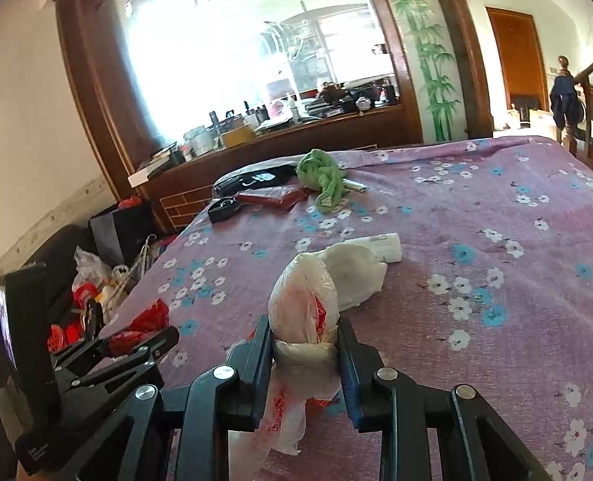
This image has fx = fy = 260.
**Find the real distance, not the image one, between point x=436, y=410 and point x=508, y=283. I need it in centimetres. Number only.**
19.9

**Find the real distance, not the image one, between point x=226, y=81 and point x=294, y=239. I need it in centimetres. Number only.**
87.3

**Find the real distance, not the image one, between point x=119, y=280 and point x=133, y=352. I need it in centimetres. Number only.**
96.0

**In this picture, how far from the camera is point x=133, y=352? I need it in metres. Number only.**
0.159

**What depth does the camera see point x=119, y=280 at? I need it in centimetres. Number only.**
89.9

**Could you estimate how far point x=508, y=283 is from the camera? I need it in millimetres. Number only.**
183

